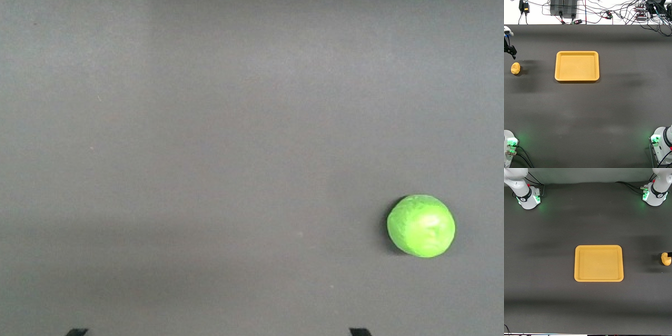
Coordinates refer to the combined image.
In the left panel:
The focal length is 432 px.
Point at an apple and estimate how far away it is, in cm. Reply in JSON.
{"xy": [420, 223], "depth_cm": 49.8}
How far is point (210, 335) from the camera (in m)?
0.596
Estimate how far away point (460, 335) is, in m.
0.589
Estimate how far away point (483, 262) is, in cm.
57.1
